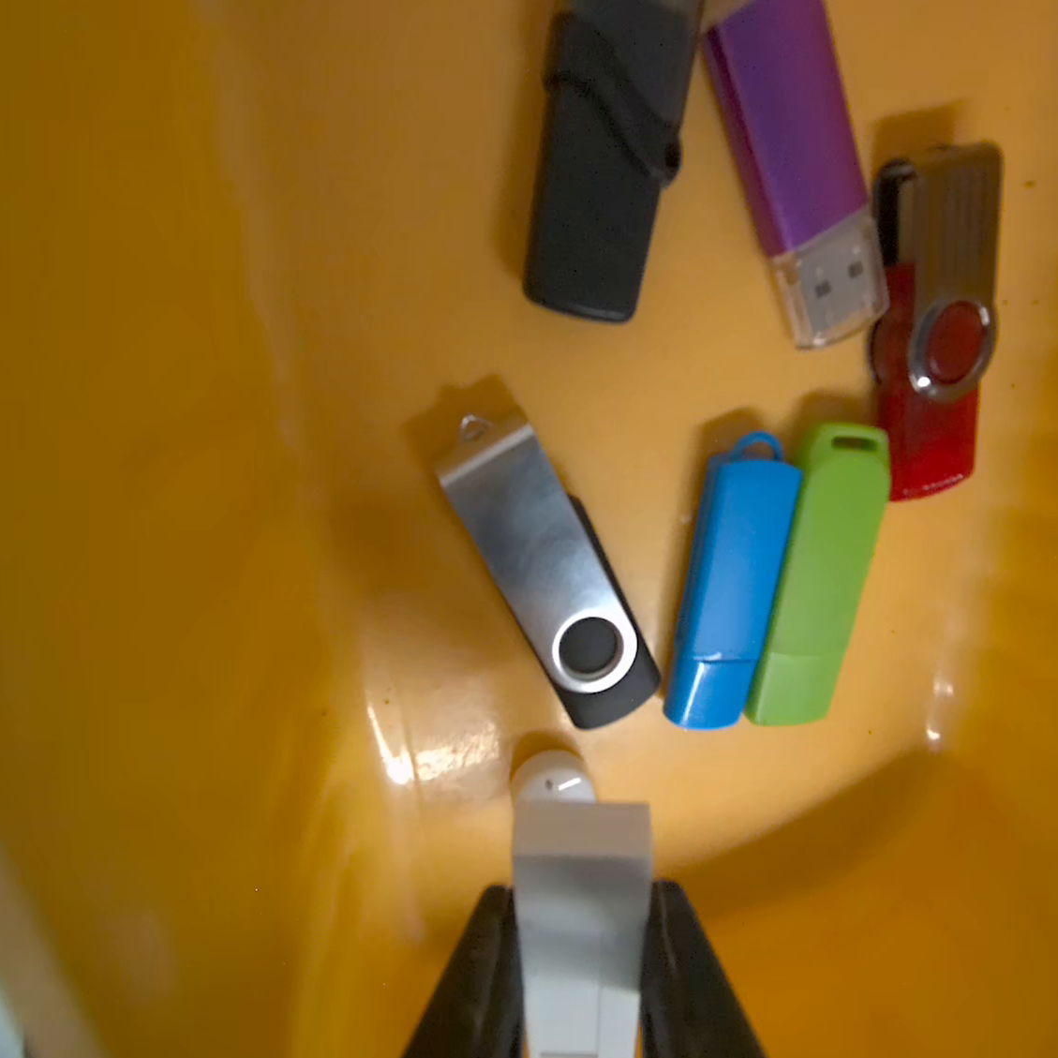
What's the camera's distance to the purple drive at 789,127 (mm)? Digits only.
93
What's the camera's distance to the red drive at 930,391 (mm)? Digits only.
112
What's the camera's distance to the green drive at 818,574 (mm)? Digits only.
122
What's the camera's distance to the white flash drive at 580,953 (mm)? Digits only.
91
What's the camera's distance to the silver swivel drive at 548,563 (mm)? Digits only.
109
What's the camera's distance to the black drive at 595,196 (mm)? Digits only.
89
